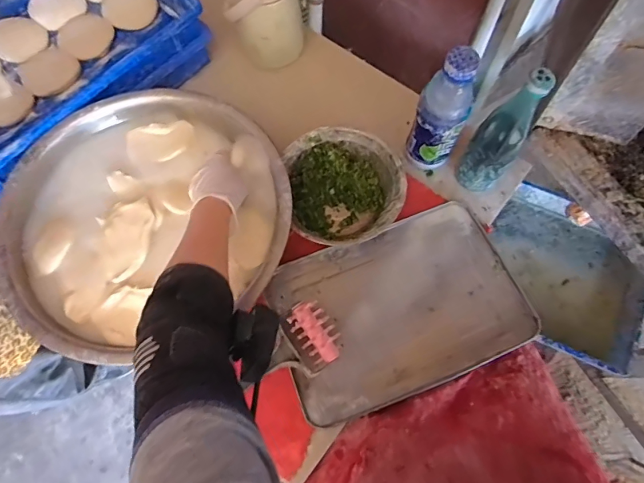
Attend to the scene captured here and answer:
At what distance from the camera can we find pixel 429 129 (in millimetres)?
592

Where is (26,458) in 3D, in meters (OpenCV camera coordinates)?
(-0.904, 0.661, 1.294)

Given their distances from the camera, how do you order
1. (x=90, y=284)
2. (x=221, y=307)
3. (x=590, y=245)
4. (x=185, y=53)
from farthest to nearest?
1. (x=590, y=245)
2. (x=185, y=53)
3. (x=90, y=284)
4. (x=221, y=307)

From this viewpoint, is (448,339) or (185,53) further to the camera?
(185,53)

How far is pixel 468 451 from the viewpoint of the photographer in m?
0.540

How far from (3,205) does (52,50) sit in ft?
1.049

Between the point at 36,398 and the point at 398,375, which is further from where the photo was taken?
the point at 36,398

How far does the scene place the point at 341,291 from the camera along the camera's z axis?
0.623 meters

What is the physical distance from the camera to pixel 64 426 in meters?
1.362

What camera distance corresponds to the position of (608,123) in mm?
562

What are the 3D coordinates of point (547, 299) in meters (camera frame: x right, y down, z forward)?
(0.484, 0.125, 0.910)

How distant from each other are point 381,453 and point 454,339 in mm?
183

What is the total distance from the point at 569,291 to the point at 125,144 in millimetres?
907

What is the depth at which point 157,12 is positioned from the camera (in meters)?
0.748

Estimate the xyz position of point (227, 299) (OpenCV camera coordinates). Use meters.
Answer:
(-0.090, 0.056, 0.407)

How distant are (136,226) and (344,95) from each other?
41.9 centimetres

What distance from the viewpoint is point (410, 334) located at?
0.606 metres

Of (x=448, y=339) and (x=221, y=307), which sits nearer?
(x=221, y=307)

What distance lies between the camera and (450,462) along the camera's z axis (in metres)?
0.531

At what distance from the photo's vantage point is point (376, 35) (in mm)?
1443

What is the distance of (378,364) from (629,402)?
0.941 m

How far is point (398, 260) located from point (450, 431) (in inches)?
9.58

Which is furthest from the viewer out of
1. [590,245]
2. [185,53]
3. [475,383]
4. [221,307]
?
[590,245]
